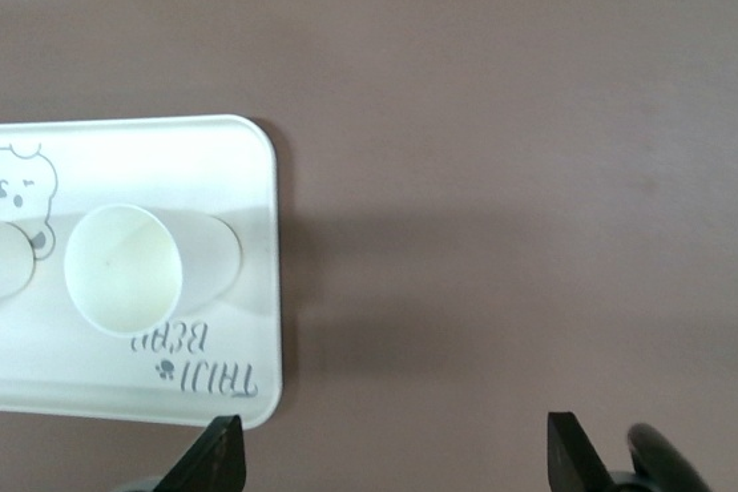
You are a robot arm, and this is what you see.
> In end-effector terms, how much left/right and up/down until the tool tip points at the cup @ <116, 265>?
18.4 centimetres to the left; 2.1 centimetres up.
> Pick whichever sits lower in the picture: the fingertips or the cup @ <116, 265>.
The fingertips.
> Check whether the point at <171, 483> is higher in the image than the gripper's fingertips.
No.
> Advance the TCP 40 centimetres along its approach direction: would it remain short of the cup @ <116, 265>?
No.
